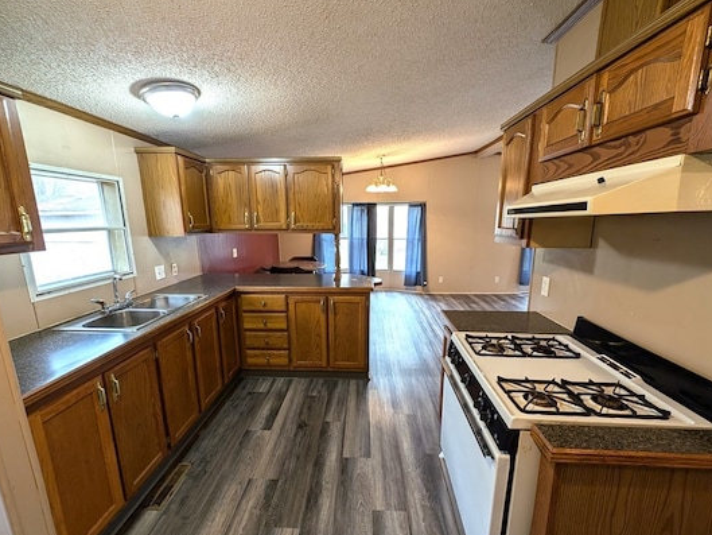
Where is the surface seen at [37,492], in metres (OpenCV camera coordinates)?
(-1.09, 0.77, 1.02)

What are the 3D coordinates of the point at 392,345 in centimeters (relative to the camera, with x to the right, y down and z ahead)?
(46, 102, 401)

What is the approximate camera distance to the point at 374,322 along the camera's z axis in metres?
4.90

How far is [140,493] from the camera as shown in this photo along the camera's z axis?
1.66m

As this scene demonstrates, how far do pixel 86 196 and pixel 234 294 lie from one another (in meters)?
1.27

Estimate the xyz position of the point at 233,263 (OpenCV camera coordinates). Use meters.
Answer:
(-1.69, -0.04, 4.34)

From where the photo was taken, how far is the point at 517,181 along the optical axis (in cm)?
182

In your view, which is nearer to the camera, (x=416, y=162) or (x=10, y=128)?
(x=10, y=128)

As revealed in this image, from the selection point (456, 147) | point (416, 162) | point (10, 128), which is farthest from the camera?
point (416, 162)

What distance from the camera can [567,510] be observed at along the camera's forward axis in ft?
2.90

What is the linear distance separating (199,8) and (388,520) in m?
2.49

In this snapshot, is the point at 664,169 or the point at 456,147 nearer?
the point at 664,169

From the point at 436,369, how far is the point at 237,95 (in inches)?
118

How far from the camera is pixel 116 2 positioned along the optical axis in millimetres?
1227

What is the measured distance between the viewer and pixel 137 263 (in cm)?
259

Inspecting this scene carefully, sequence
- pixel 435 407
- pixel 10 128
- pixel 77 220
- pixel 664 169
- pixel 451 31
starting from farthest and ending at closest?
pixel 435 407
pixel 77 220
pixel 451 31
pixel 10 128
pixel 664 169

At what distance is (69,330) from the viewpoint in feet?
5.72

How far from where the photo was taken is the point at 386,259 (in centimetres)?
702

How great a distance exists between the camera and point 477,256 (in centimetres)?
668

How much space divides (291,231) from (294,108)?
3.56 ft

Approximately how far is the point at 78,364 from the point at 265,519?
1.18m

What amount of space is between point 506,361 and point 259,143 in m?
3.16

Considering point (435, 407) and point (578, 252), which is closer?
point (578, 252)
